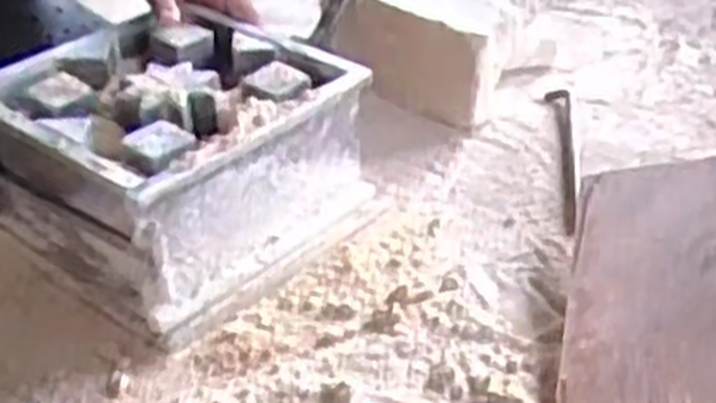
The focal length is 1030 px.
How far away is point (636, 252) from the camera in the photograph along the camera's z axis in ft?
2.418

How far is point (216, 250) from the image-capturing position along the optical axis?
729mm

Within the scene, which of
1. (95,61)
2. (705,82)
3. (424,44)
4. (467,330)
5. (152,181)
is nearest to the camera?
(152,181)

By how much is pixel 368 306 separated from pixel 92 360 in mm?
198

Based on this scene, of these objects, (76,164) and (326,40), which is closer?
(76,164)

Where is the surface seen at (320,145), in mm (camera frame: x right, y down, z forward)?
(-28, -42, 780)

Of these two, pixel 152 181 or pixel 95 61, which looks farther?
pixel 95 61

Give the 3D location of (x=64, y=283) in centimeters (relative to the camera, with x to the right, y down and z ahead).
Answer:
(-21.5, 6.1, 76.5)

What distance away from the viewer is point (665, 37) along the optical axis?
1.130 metres

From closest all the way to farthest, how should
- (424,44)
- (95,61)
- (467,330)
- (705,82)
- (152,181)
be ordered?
1. (152,181)
2. (467,330)
3. (95,61)
4. (424,44)
5. (705,82)

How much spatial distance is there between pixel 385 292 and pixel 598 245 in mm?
162

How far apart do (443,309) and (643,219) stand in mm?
169

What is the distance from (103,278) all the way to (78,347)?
0.054 meters

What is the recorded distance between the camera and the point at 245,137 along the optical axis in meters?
0.704

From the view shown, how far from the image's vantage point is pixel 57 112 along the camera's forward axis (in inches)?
29.58

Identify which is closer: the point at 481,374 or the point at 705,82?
the point at 481,374

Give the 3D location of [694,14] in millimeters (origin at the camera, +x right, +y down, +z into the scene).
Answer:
(385, -214, 1173)

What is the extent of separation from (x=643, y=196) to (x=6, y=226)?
48.9 centimetres

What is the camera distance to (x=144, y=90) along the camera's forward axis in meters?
0.762

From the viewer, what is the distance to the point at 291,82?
77.2 cm

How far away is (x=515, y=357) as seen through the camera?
2.323 feet

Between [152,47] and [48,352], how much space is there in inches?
10.09

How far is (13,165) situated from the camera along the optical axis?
0.752m
